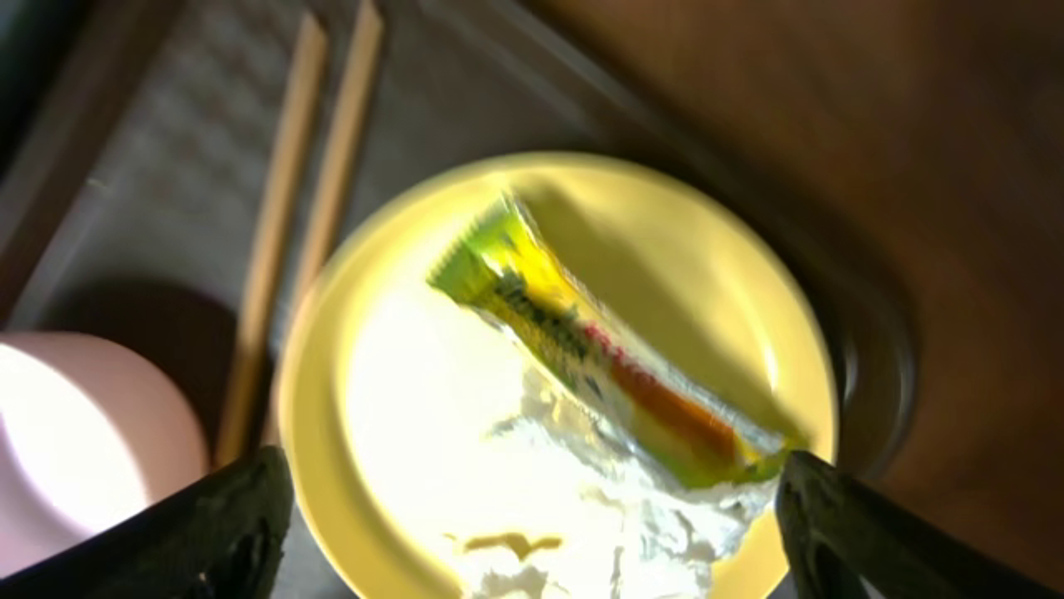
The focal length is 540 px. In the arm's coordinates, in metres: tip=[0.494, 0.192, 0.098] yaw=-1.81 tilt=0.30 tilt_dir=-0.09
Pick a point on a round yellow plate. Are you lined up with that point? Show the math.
Round yellow plate: at (396, 365)
Going straight down, the gripper lands at: (539, 376)
Offset right in the image ≈ -0.054 m
Offset up in the image ≈ -0.005 m, after correcting for the viewing angle (in raw pixels, the point is above the landing spot)
Image right, in the arm's axes = (cos(yaw), sin(yaw)) = (cos(-1.81), sin(-1.81)) = (-0.237, -0.972)
Image up, in the arm's axes = (-sin(yaw), cos(yaw)) = (0.972, -0.237)
Move = offset right × image right + offset up × image up = -0.054 × (-0.237, -0.972) + (-0.005) × (0.972, -0.237) = (0.008, 0.054) m
Goal = tip + move = (0.494, 0.192) + (0.008, 0.054) = (0.502, 0.246) m
Length of the move = √(0.008² + 0.054²) = 0.055 m
Lined up (within 0.02 m)? 0.055 ≥ 0.02, so no
